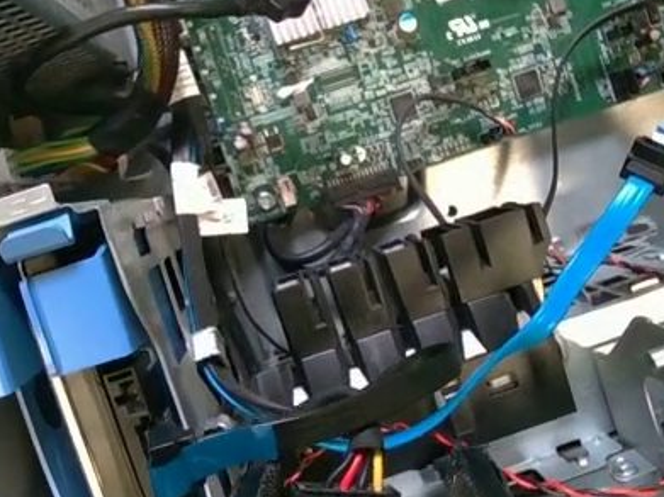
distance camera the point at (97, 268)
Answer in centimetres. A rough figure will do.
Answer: 17 centimetres
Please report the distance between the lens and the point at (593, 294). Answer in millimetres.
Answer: 256 millimetres
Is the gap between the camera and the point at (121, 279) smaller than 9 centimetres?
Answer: no
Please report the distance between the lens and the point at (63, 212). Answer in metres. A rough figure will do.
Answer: 0.17 metres
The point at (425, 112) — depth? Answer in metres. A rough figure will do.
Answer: 0.31 metres
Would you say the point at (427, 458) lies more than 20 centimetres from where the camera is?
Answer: yes
